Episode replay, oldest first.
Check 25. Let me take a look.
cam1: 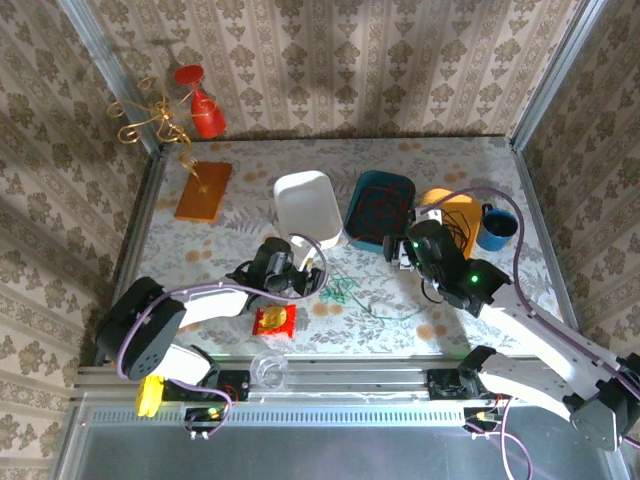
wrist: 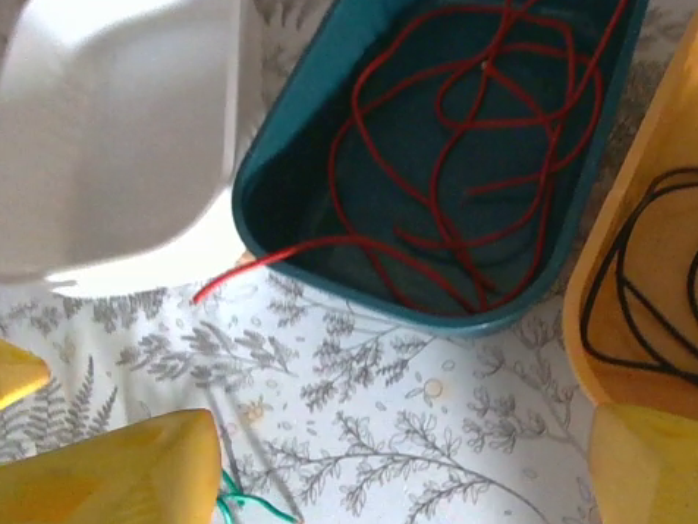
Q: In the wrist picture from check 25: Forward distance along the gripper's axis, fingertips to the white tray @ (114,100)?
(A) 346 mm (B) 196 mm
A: A
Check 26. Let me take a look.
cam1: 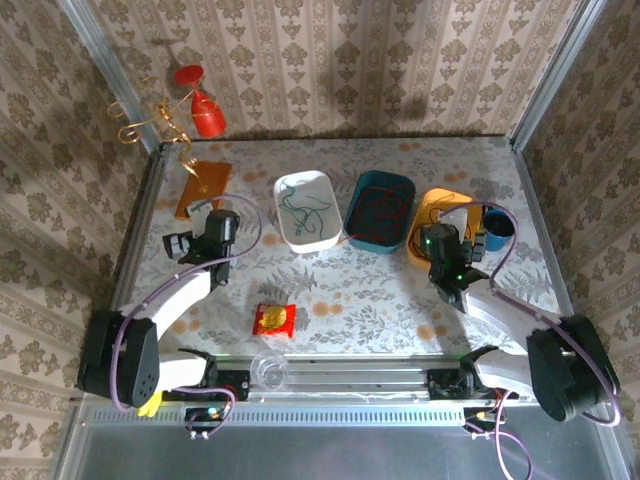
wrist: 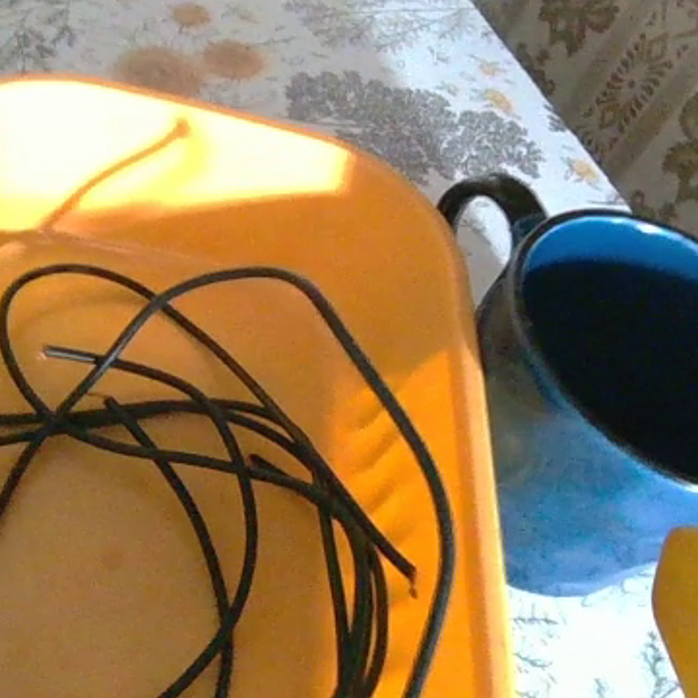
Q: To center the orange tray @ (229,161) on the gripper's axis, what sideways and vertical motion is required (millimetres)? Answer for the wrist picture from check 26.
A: 13 mm to the left, 6 mm up
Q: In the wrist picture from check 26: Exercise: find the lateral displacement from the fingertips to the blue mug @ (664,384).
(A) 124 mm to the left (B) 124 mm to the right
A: B
